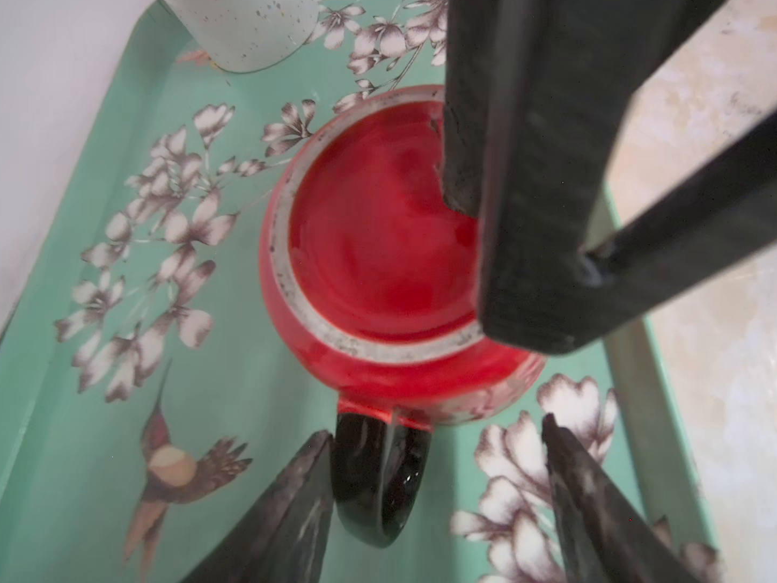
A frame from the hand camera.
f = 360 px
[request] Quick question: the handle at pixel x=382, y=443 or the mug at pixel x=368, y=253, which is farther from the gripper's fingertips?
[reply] mug
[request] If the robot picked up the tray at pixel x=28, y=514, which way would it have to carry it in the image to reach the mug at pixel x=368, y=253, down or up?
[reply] up
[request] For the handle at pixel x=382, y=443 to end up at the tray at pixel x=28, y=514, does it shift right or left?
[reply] left
